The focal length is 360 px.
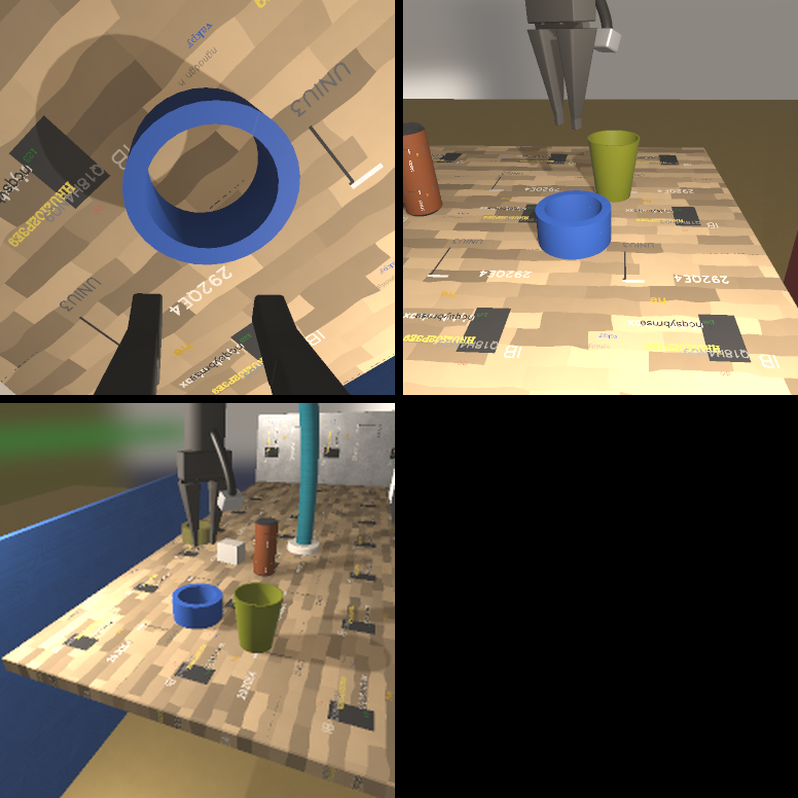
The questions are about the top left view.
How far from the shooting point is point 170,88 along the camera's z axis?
22.3cm

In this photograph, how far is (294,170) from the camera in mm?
201

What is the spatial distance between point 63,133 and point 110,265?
107 millimetres

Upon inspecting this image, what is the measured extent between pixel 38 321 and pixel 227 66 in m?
0.25

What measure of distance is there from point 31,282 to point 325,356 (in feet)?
0.88

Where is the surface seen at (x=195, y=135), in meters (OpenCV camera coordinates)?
(-0.002, -0.041, 0.237)

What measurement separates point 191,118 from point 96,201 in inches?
4.13

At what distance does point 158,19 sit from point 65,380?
1.020 ft

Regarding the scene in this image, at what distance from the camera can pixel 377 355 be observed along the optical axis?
339 mm

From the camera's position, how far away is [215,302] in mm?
297

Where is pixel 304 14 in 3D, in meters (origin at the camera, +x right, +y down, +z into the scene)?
(0.063, -0.107, 0.213)

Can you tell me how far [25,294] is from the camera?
0.28m

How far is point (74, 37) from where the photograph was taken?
20.6 cm

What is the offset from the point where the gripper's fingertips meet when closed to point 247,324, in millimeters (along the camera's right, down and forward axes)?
(40, 78, 208)

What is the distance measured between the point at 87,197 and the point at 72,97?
7.0 centimetres

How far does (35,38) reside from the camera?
0.670 feet

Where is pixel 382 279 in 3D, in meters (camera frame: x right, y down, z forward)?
(0.151, 0.067, 0.301)

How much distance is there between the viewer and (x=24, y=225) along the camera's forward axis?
0.25m

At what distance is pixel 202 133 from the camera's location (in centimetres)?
23.7
